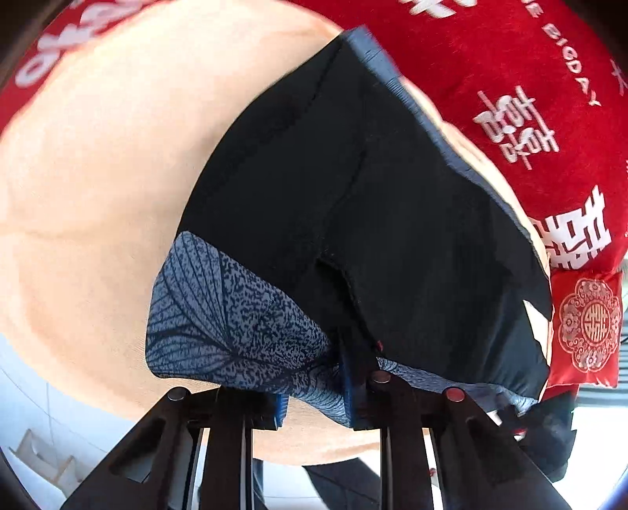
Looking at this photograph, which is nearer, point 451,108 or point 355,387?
point 355,387

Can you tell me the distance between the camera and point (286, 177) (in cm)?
12.7

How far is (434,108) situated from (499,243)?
234 mm

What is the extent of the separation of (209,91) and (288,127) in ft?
0.232

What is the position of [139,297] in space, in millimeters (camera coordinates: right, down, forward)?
(-96, 16, 105)

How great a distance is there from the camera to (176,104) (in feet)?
0.377

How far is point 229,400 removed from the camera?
0.215 feet

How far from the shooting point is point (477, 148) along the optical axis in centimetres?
32.6

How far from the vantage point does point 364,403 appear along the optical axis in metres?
0.068

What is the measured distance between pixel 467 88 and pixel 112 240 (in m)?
0.464

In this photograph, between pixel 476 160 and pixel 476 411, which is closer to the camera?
pixel 476 411

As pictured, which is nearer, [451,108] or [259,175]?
[259,175]

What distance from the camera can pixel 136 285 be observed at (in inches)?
4.10

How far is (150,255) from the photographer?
4.26 inches

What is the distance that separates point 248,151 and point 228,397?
0.388 feet

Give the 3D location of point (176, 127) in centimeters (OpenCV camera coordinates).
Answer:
(-8.9, -8.9, 11.5)

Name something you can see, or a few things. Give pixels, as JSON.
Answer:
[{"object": "small red patterned pouch", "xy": [587, 326]}, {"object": "pants", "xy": [345, 204]}, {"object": "round beige table", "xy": [98, 188]}]

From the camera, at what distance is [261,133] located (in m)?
0.124
